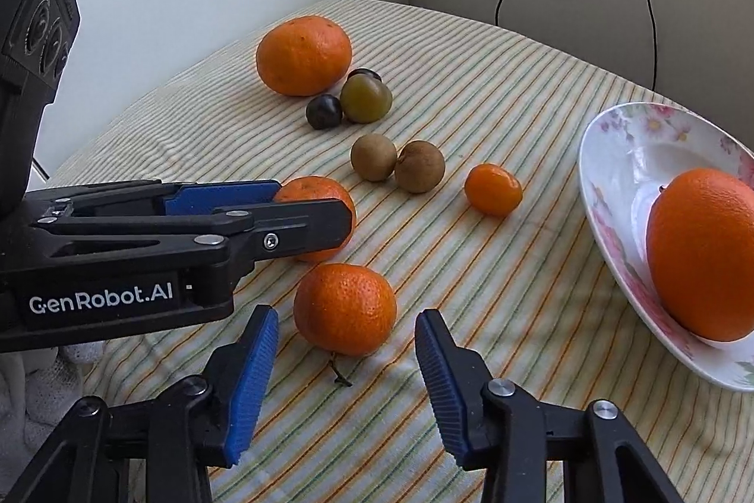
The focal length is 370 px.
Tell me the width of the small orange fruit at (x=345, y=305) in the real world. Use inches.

1.4 in.

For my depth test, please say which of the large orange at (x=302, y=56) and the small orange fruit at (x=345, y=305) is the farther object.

The large orange.

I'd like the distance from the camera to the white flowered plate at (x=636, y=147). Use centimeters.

15.7 cm.

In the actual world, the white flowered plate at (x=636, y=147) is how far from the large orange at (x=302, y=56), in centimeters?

22.4 cm.

